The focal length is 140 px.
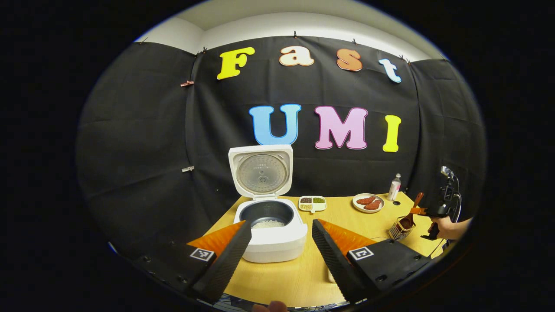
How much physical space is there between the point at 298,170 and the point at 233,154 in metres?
0.512

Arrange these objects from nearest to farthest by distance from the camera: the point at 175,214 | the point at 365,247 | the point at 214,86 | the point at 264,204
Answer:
the point at 365,247 → the point at 264,204 → the point at 175,214 → the point at 214,86

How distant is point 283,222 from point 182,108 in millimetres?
1059

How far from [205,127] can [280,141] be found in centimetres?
55.4

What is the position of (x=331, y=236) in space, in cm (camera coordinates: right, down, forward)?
(4.7, 7.8, 9.6)

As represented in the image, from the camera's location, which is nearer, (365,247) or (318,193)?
(365,247)

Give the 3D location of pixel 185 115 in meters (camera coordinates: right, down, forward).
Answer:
(-0.690, -0.361, 0.827)

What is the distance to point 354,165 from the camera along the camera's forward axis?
82.3cm

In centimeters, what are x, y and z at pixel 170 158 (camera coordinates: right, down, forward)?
(-71.7, 0.1, 73.0)

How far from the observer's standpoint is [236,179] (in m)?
0.521

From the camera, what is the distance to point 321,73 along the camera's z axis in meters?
0.722

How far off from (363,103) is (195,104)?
119.1cm

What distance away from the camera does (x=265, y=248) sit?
0.984 feet

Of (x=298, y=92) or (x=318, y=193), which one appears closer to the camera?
(x=298, y=92)

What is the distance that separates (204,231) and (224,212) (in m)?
0.301

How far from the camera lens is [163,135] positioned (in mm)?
659

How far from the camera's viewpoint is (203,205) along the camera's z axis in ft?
3.185

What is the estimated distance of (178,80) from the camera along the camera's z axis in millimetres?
677

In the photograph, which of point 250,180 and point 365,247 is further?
point 250,180

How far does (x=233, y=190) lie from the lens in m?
0.969

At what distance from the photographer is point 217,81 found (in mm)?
799

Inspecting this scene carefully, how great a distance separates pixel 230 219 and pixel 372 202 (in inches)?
31.40

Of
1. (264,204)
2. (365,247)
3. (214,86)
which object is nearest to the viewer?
(365,247)
